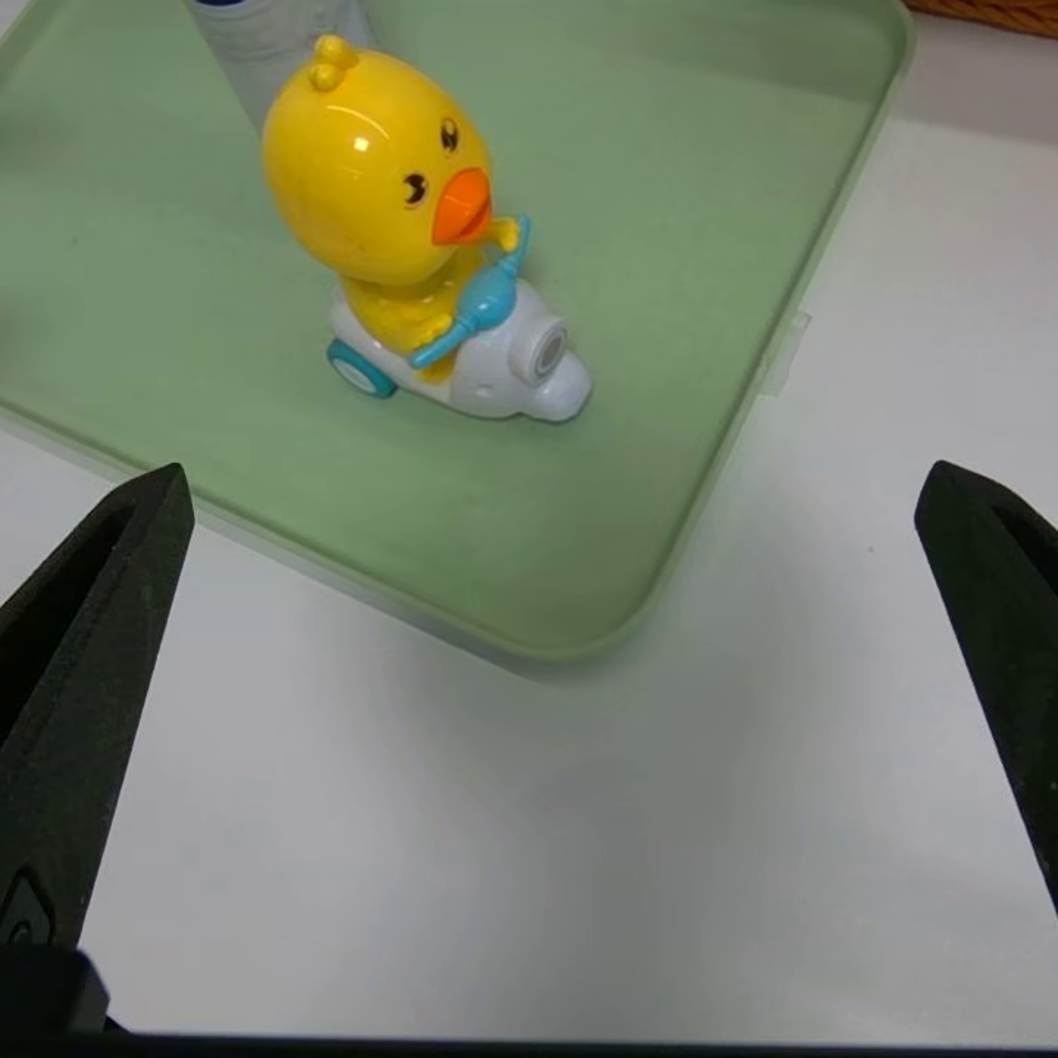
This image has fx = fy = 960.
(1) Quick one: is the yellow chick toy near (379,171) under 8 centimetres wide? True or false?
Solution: true
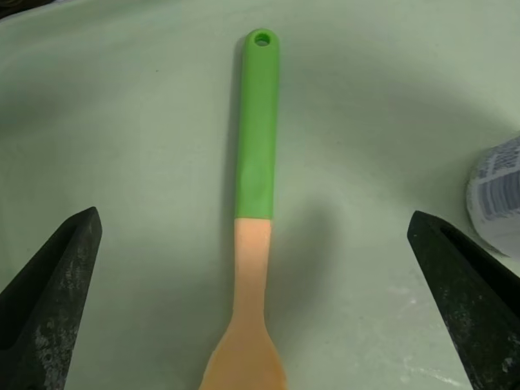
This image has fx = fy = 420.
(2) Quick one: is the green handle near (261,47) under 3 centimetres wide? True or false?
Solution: true
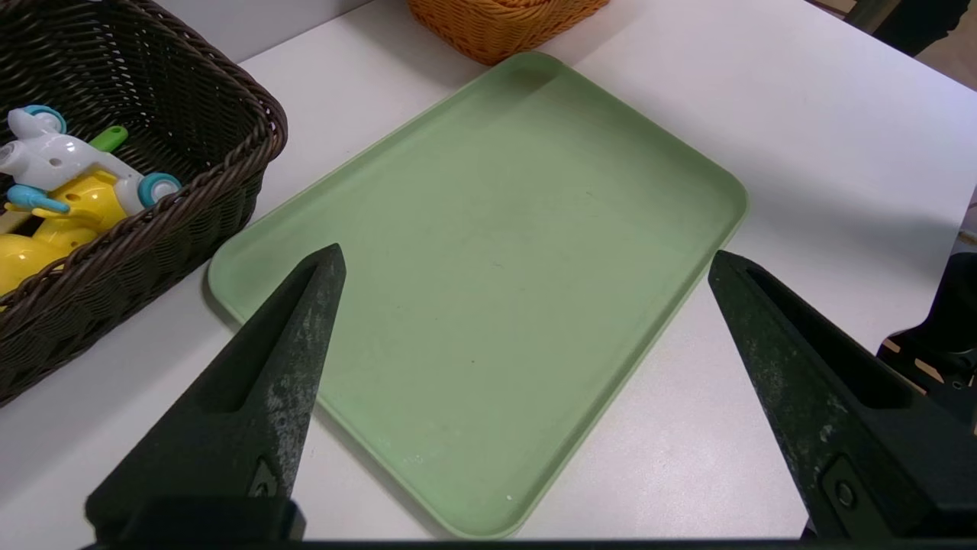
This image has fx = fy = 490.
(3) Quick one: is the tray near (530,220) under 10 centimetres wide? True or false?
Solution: false
